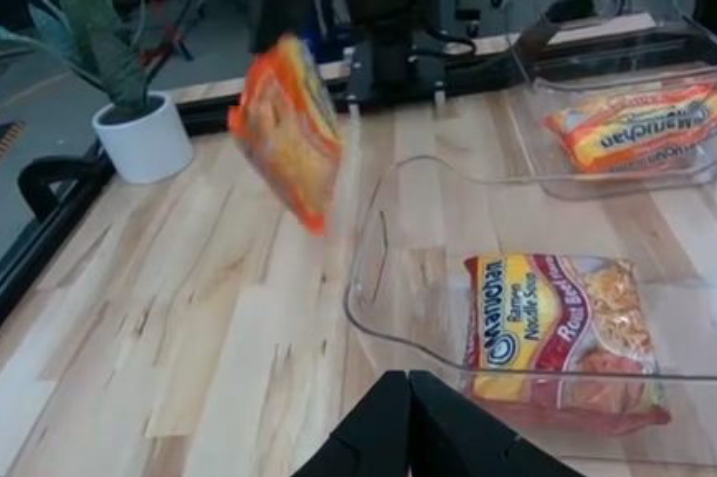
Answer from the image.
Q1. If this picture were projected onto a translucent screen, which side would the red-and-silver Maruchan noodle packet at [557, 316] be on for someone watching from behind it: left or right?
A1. Left.

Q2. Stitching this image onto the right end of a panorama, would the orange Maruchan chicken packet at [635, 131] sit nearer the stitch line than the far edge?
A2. No.

